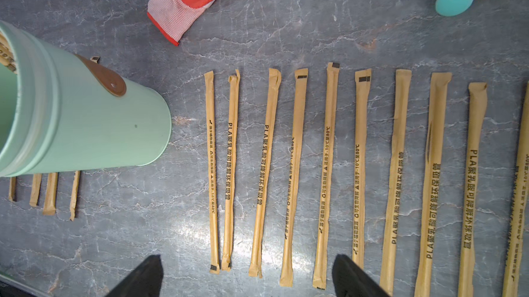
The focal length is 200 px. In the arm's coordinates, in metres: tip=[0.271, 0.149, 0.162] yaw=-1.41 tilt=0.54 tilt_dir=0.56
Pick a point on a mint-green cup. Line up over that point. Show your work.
Mint-green cup: pixel (42, 120)
Where the gripper would land: (274, 204)
Error right in the picture ≈ -0.142 m
Error up in the picture ≈ 0.073 m
Picture right, in the arm's axes = (cos(yaw), sin(yaw)) = (cos(-1.41), sin(-1.41)) = (0.160, -0.987)
Picture up, in the arm's axes = (-sin(yaw), cos(yaw)) = (0.987, 0.160)
Move = error right * picture right + error up * picture up = -0.142 * (0.160, -0.987) + 0.073 * (0.987, 0.160) = (0.049, 0.152) m
Goal = tip + move = (0.271, 0.149) + (0.049, 0.152) = (0.320, 0.301) m
Length of the move = sqrt(0.049^2 + 0.152^2) = 0.160 m
Lined up before the move (within 0.02 m)? 0.160 >= 0.02, so no
